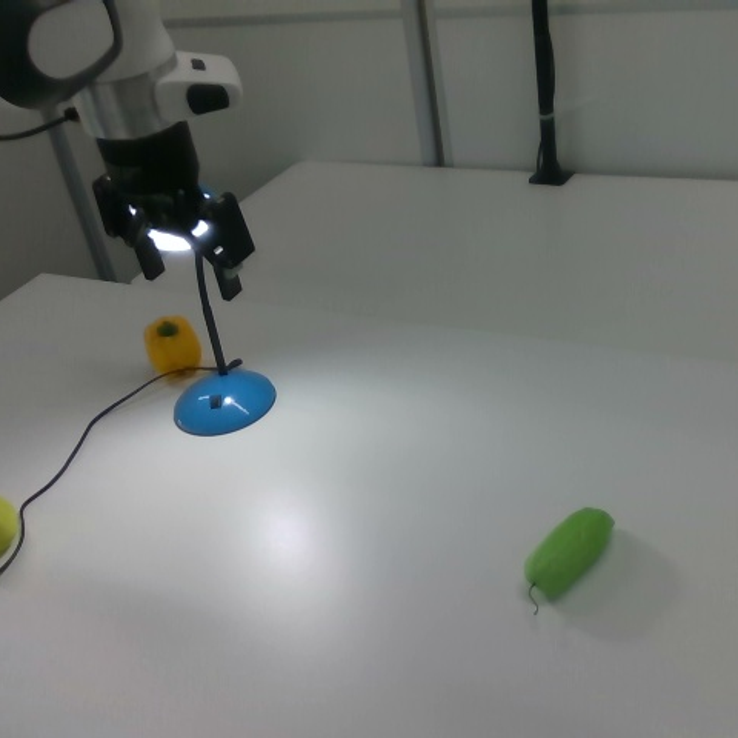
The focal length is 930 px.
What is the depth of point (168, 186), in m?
0.774
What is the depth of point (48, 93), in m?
0.637
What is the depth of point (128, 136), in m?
0.733
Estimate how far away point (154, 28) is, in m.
0.713
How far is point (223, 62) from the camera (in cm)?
77.2
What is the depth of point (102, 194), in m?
0.835
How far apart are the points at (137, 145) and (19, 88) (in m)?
0.138
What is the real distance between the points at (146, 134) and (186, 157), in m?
0.040
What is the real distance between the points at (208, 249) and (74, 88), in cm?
19.3
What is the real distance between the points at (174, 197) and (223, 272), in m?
0.079
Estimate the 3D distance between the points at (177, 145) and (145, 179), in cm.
3.8
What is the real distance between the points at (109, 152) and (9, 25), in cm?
16.1
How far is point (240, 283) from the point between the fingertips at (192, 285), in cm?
5.8
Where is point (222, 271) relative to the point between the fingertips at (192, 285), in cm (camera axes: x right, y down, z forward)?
3.8, -0.8, -4.5
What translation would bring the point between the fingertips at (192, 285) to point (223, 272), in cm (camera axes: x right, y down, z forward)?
3.9, -0.7, -4.5
